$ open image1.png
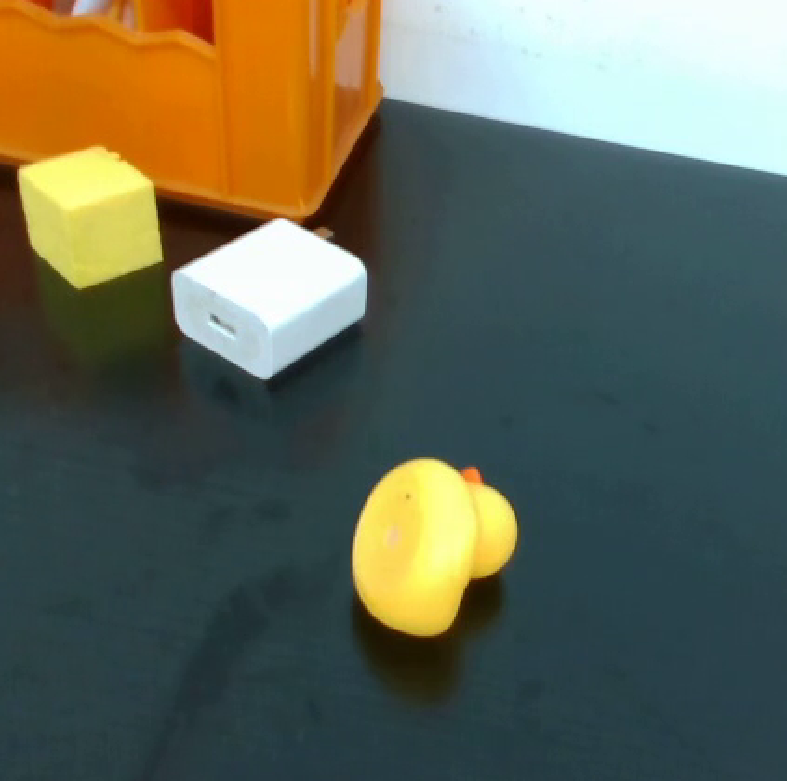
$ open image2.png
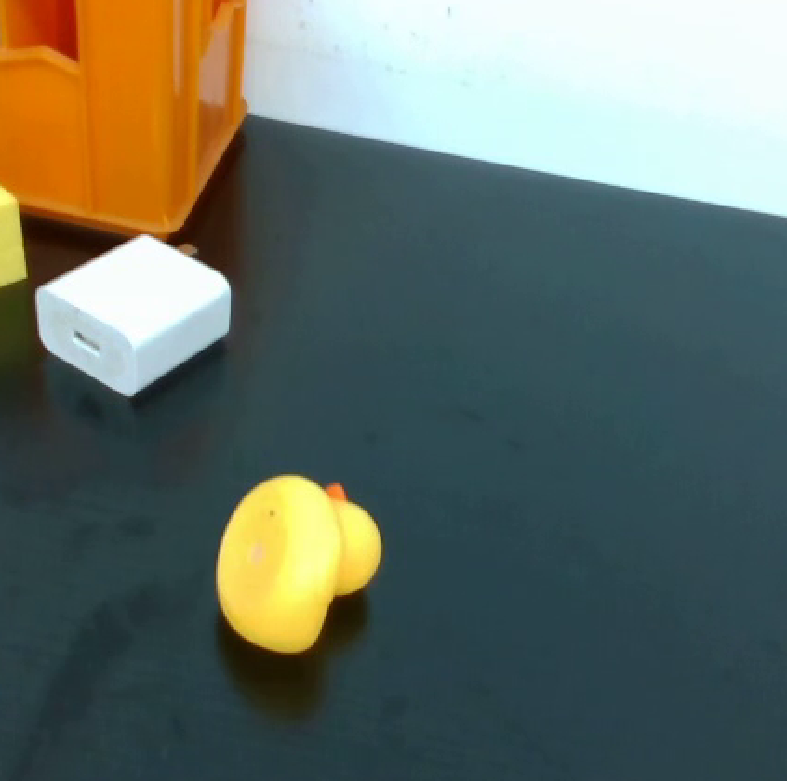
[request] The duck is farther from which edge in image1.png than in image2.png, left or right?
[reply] left
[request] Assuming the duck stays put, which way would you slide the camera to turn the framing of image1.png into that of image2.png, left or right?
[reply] right
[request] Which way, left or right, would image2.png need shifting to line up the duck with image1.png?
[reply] right
